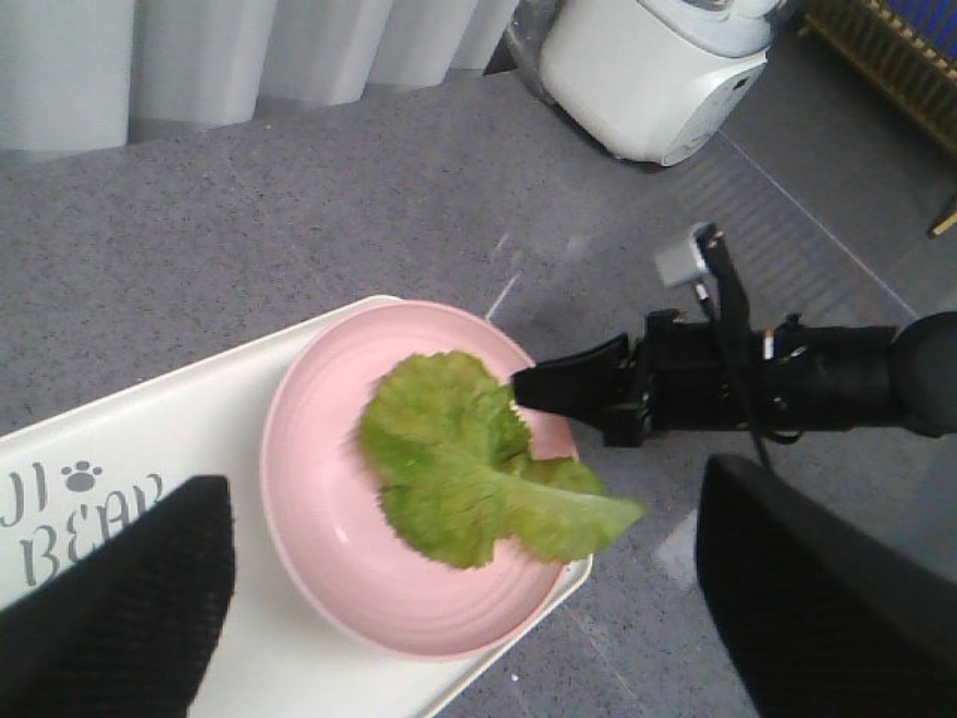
Along the hand's own axes, what displacement gets it to the plate?
Answer: Roughly 0.02 metres left, 0.22 metres down and 0.22 metres forward.
